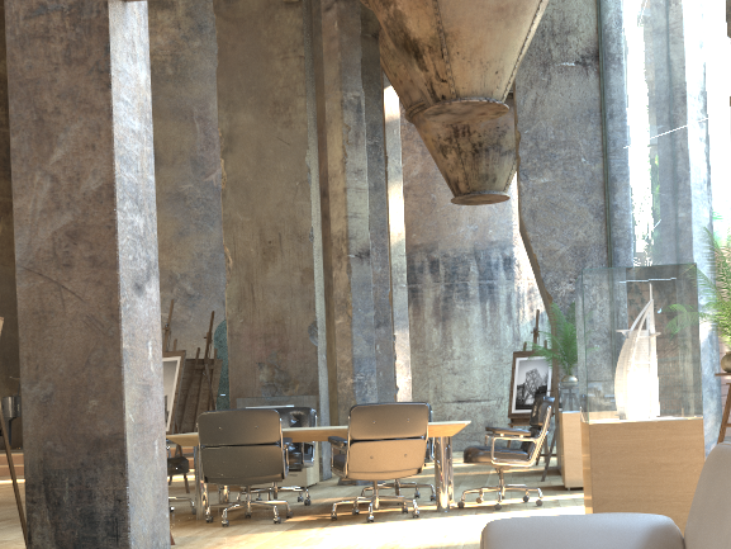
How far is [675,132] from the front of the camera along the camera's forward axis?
26.8m

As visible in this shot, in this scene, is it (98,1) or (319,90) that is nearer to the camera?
(98,1)

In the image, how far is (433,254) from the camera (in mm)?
19617

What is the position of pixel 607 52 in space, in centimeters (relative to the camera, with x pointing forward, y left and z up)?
(2572, -544, 493)

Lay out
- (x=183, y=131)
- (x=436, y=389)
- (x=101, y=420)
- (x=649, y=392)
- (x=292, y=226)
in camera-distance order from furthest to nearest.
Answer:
(x=649, y=392) > (x=183, y=131) > (x=436, y=389) > (x=292, y=226) > (x=101, y=420)

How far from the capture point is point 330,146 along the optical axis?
12650 mm

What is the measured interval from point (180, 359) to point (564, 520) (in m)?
8.81

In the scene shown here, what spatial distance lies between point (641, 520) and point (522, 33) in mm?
8141

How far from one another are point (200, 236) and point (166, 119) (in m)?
2.19

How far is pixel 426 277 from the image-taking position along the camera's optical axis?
19612mm

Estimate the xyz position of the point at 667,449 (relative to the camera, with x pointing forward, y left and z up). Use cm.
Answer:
(580, -159, -92)

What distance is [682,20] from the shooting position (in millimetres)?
27665

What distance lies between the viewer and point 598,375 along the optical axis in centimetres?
6165

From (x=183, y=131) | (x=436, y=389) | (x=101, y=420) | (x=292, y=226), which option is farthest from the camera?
(x=183, y=131)

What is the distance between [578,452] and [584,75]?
4529mm

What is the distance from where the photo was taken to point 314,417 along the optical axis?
10325 millimetres

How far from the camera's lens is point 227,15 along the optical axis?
1375 cm

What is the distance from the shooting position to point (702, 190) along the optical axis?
2606cm

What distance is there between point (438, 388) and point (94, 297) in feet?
44.2

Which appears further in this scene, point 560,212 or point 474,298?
point 474,298

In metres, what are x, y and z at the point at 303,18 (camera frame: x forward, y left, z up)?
(13.63, 0.74, 3.01)

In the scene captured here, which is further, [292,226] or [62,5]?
[292,226]

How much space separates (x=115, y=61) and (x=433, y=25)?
15.1 ft
